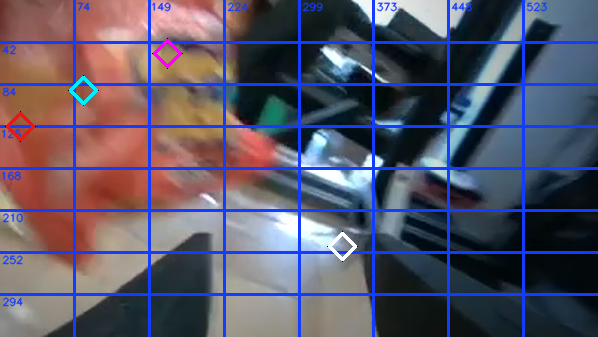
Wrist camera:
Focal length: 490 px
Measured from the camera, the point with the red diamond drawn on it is 15.3 centimeters away.
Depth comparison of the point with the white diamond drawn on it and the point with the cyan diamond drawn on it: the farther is the point with the white diamond drawn on it.
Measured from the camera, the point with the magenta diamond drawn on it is 17.1 centimeters away.
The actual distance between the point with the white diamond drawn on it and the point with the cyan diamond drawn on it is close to 55.9 centimeters.
